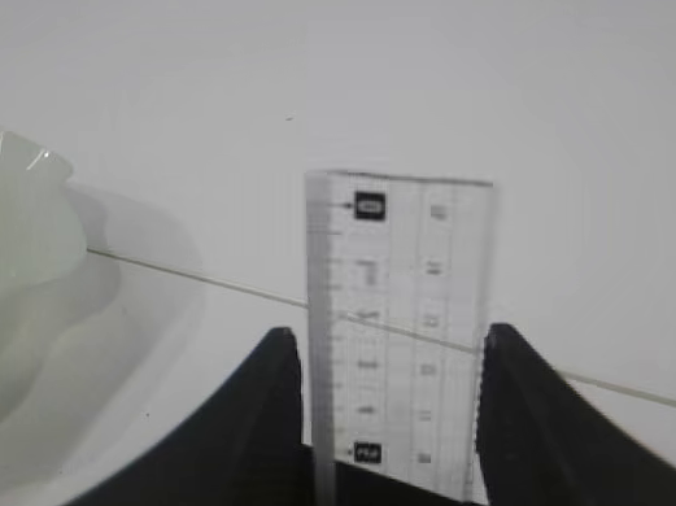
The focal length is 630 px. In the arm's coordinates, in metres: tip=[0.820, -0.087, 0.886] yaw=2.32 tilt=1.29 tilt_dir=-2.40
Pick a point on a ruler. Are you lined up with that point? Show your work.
Ruler: at (398, 244)
Where the gripper would land if lowered vertically: (385, 343)
Offset right in the image ≈ 0.001 m
Offset up in the image ≈ 0.000 m
Image right, in the arm's axes = (cos(yaw), sin(yaw)) = (cos(2.32), sin(2.32)) = (-0.681, 0.732)
Image up, in the arm's axes = (-sin(yaw), cos(yaw)) = (-0.732, -0.681)
Move = offset right × image right + offset up × image up = 0.001 × (-0.681, 0.732) + 0.000 × (-0.732, -0.681) = (-0.001, 0.001) m
Target = tip + move = (0.820, -0.087) + (-0.001, 0.001) = (0.819, -0.086) m
Length of the move = √((-0.001)² + 0.001²) = 0.001 m
Lined up (within 0.02 m)? 0.001 < 0.02, so yes
